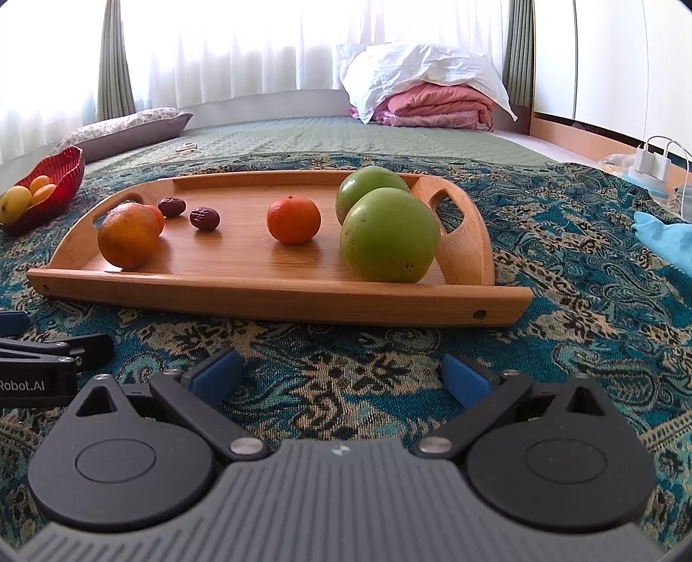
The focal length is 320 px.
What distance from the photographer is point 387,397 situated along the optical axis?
0.135 metres

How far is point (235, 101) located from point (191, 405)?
1785 millimetres

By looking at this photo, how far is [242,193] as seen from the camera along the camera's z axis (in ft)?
1.195

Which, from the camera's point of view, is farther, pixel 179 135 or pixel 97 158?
pixel 179 135

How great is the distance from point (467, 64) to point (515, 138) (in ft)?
1.277

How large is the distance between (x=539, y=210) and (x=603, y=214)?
133 mm

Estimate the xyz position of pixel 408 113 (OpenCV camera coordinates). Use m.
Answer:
(0.272, -0.655, 1.172)

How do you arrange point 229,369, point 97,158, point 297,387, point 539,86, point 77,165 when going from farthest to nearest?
point 539,86 → point 97,158 → point 77,165 → point 297,387 → point 229,369

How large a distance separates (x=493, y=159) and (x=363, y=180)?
0.584 meters

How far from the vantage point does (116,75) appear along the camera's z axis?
3.792 feet

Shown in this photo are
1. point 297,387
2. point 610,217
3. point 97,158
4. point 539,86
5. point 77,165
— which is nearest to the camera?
point 297,387

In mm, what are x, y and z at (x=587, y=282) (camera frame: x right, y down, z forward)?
(204, 5, 211)

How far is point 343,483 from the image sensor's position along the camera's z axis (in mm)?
47

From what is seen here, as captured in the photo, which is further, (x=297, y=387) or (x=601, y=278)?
(x=601, y=278)

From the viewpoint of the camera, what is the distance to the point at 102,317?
177 millimetres

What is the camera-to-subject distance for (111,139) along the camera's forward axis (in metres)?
1.021

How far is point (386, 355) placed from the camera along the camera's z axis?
0.159m

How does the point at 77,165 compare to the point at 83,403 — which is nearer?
the point at 83,403

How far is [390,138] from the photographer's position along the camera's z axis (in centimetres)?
86.7

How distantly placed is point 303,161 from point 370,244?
0.405m

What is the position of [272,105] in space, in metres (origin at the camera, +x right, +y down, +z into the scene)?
(-0.365, -0.896, 1.504)

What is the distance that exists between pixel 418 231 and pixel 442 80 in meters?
1.316

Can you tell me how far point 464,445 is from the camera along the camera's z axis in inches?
2.21
